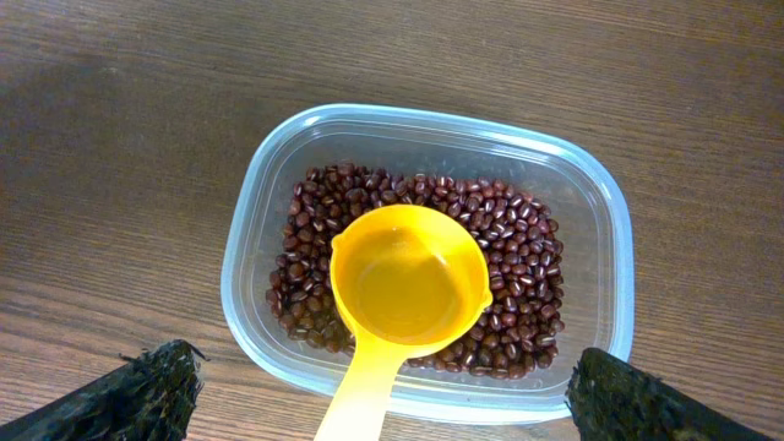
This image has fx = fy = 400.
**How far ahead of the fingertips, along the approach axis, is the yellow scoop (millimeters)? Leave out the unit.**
80

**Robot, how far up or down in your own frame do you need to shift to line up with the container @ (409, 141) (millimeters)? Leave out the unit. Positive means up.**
29

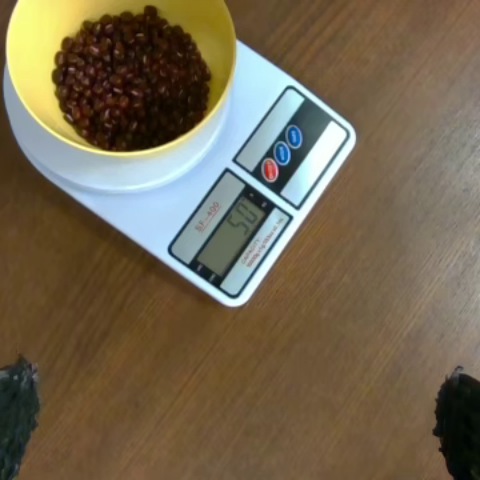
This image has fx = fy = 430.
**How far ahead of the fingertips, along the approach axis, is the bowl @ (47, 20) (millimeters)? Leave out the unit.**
201

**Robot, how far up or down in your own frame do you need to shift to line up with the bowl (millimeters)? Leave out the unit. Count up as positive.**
77

